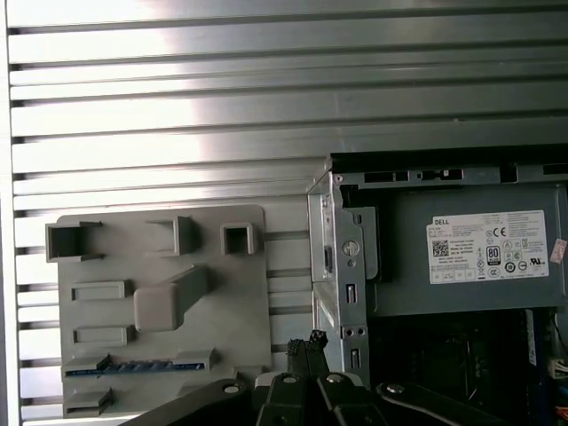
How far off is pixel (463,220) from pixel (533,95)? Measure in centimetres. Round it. Approximately 27 cm
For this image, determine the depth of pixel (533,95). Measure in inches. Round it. Approximately 15 in
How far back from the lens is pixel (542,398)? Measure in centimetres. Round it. Approximately 33 cm
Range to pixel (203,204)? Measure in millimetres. Approximately 377 mm
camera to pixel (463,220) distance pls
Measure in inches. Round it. Approximately 9 in
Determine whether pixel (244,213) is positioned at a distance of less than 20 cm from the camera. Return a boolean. False
